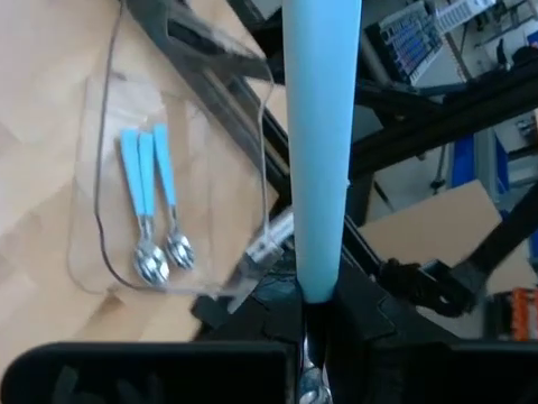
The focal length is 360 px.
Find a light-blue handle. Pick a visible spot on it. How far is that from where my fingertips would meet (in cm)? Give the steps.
Where the fingertips would meet: at (300, 269), depth ≈ 11.0 cm
Light-blue handle: at (159, 129), depth ≈ 39.2 cm
Forward = object depth - fingertip depth = 39.2 - 11.0 = 28.2 cm
Right of the fingertips ≈ -12.6 cm
Down from the fingertips ≈ -10.1 cm
Straight-line distance = √(forward² + right² + down²) = √(28.2² + (-12.6)² + (-10.1)²) = 32.5 cm
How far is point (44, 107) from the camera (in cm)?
32.6
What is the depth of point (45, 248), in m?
0.295
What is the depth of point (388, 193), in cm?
269.0
